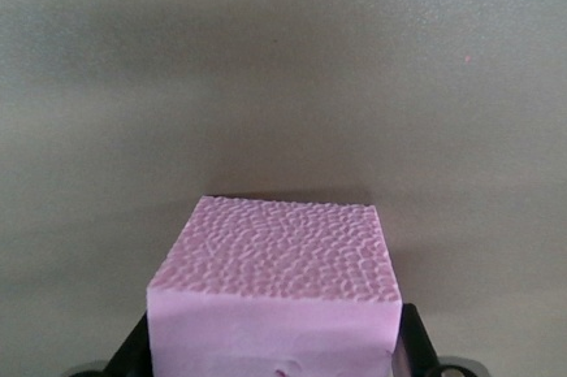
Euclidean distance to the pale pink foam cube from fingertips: 5.3 centimeters
